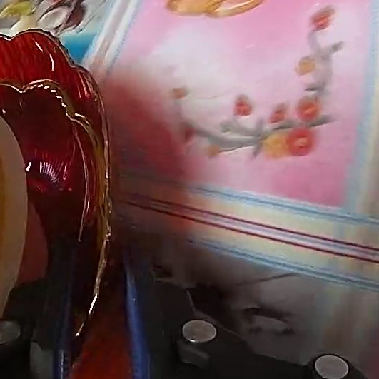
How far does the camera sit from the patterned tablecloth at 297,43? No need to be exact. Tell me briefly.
In camera coordinates, the patterned tablecloth at 297,43 has a depth of 0.18 m.
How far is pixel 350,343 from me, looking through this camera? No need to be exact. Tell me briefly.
In camera coordinates, pixel 350,343 has a depth of 0.13 m.
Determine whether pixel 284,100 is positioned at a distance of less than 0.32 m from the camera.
Yes
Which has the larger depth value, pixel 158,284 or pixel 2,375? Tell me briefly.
Between pixel 158,284 and pixel 2,375, the object deeper in the scene is pixel 158,284.
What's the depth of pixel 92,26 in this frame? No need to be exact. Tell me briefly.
Pixel 92,26 is at a depth of 0.23 m.
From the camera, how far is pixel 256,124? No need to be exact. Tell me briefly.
The depth of pixel 256,124 is 0.17 m.
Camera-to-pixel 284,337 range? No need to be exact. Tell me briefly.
Looking through the camera, pixel 284,337 is about 0.13 m away.
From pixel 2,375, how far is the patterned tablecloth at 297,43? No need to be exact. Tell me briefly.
Straight-line distance, pixel 2,375 to the patterned tablecloth at 297,43: 0.16 m.
